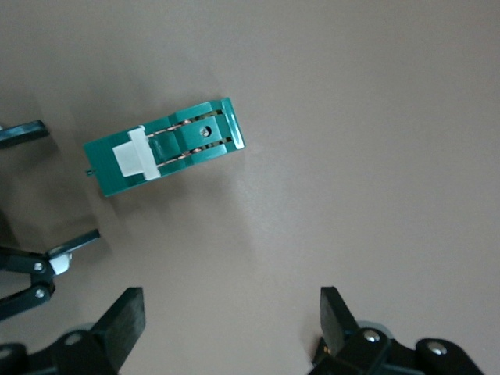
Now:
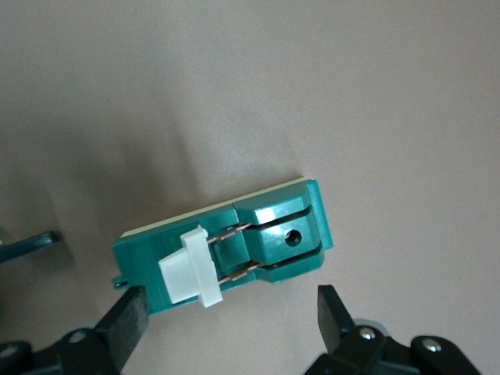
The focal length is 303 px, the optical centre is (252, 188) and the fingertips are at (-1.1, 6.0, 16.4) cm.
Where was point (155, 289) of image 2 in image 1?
[114, 174]
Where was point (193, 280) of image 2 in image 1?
[138, 162]
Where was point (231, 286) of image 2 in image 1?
[169, 172]
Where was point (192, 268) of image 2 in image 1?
[136, 152]
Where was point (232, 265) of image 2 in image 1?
[168, 156]
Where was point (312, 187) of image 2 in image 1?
[225, 101]
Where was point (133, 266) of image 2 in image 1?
[98, 159]
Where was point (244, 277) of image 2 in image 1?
[175, 163]
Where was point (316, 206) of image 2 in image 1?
[230, 117]
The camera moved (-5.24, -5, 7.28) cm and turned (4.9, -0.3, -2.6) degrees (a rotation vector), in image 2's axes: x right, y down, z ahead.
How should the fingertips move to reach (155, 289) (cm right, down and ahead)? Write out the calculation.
In image 1: (114, 174)
Lens distortion: small
With the camera's turn undone = (114, 174) rotated by (-4.9, 0.3, 2.6) degrees = (116, 194)
Shift in y = 194 - 289 = -95 px
Pixels from centre = 194 - 188 = 6 px
Depth = (focal length * move down - pixels from centre * move ahead) / shift = (303 * (-5) - 6 * 7.28) / (-95) = (-1515 - 43.68) / (-95) = -1558.68 / (-95) = 16.4 cm
Right of the camera = (x - centre x) * depth / focal length = (155 - 252) * 16.4 / 303 = -5.3 cm
Down from the camera = (y - centre y) * depth / focal length = (289 - 188) * 16.4 / 303 = 5.5 cm
Offset = (right, down, depth) - fingertips = (-5.3, 5.5, 16.4) - (-1.1, 6.0, 16.4) = (-4.2, -0.5, 0.0) cm
Would the fingertips close on that exact spot? maybe
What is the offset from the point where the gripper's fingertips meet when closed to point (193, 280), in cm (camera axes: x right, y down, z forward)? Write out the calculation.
In image 1: (138, 162)
Lens distortion: small
With the camera's turn undone = (138, 162) rotated by (-4.9, 0.3, 2.6) degrees = (141, 183)
Shift in y = 183 - 280 = -97 px
Pixels from centre = 183 - 188 = -5 px
Depth = (focal length * move down - pixels from centre * move ahead) / shift = (303 * (-5) - (-5) * 7.28) / (-97) = (-1515 - (-36.4)) / (-97) = -1478.6 / (-97) = 15.2 cm
Right of the camera = (x - centre x) * depth / focal length = (193 - 252) * 15.2 / 303 = -3.0 cm
Down from the camera = (y - centre y) * depth / focal length = (280 - 188) * 15.2 / 303 = 4.6 cm
Offset = (right, down, depth) - fingertips = (-3.0, 4.6, 15.2) - (-1.1, 6.0, 16.4) = (-1.9, -1.4, -1.2) cm
Would the fingertips close on that exact spot? maybe
